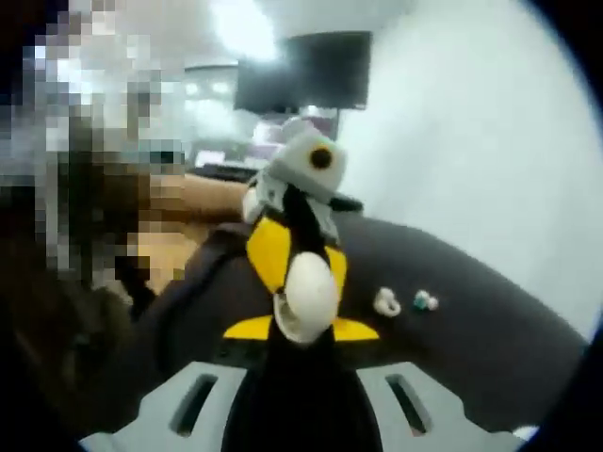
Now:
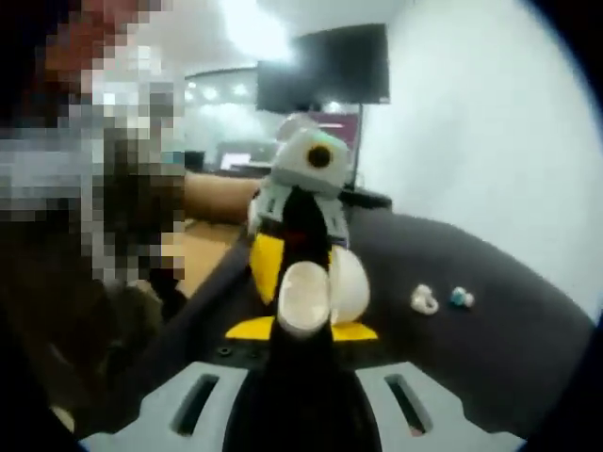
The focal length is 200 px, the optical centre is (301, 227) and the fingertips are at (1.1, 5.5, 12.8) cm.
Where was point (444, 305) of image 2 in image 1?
[407, 308]
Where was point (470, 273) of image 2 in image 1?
[435, 277]
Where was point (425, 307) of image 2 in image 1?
[387, 309]
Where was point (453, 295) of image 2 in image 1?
[416, 298]
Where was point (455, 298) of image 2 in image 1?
[418, 301]
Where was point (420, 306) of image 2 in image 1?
[382, 308]
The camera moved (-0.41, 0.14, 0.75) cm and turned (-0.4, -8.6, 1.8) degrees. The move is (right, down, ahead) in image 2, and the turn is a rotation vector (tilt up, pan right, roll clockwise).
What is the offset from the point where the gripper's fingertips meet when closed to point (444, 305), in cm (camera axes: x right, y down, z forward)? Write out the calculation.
Match in image 1: (407, 308)
Lens distortion: too large to triangulate
Estimated depth ≈ 15.0 cm
Right of the camera ≈ 14.2 cm
Down from the camera ≈ 7.8 cm
From the fingertips = (right, down, depth) - fingertips = (14.2, 7.8, 15.0) - (1.1, 5.5, 12.8) = (13.1, 2.3, 2.2) cm
Would the fingertips close on that exact spot? no
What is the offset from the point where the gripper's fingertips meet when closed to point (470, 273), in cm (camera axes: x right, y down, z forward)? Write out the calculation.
Match in image 1: (435, 277)
Lens distortion: too large to triangulate
Estimated depth ≈ 22.1 cm
Right of the camera ≈ 26.2 cm
Down from the camera ≈ 7.2 cm
From the fingertips = (right, down, depth) - fingertips = (26.2, 7.2, 22.1) - (1.1, 5.5, 12.8) = (25.1, 1.7, 9.3) cm
Would the fingertips close on that exact spot? no
